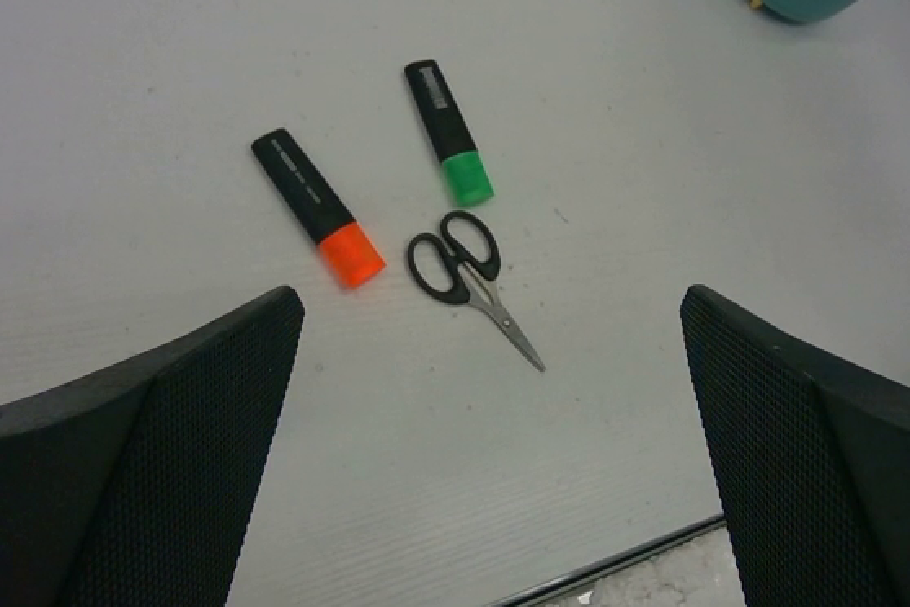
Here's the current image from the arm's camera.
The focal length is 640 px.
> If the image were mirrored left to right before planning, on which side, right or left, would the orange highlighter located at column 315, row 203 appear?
right
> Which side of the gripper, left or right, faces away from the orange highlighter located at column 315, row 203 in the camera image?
right
